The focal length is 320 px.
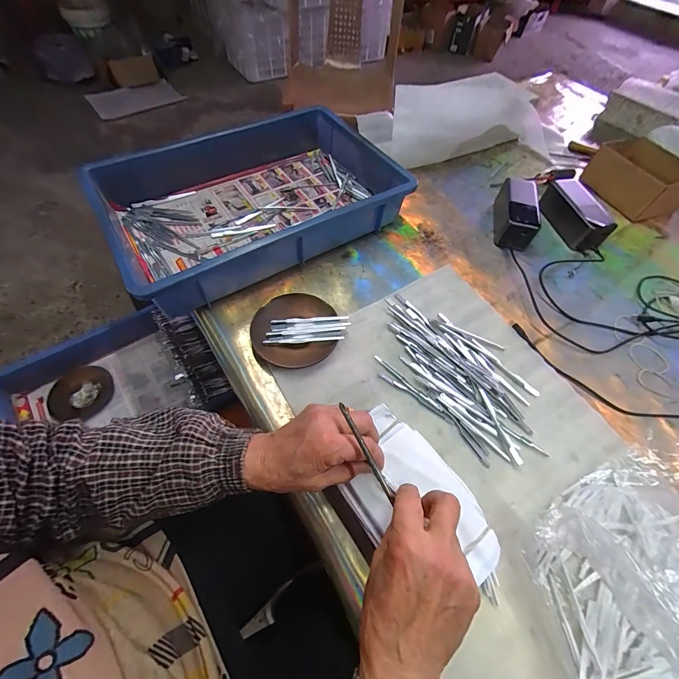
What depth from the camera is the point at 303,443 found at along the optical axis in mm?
260

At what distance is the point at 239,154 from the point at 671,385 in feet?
2.567

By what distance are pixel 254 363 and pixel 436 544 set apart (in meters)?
0.281

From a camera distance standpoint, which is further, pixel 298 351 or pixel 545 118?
pixel 545 118

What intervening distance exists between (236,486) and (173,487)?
5.1 cm

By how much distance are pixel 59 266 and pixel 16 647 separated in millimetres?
1601

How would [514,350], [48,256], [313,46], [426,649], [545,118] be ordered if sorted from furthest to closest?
[313,46] > [48,256] > [545,118] > [514,350] > [426,649]

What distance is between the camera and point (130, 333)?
721 mm

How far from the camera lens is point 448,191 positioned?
2.086 feet

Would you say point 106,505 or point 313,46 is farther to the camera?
point 313,46

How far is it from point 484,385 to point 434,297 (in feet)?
0.485

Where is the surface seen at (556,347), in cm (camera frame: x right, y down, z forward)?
(30.5, 1.2, 44.6)

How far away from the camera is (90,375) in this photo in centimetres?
70.0

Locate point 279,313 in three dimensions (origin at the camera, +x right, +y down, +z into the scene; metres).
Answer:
(-0.083, -0.036, 0.434)

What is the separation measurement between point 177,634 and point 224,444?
0.155 meters

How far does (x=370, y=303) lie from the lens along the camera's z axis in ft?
1.518

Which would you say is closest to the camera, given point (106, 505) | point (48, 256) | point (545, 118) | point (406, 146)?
point (106, 505)

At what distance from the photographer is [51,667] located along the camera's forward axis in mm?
176

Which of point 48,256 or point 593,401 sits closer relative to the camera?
point 593,401

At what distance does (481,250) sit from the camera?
541 millimetres

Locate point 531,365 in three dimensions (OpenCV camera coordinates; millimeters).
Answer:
(254, 34, 418)

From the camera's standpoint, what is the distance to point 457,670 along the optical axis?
10.59 inches

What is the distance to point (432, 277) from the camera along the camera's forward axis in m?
0.487
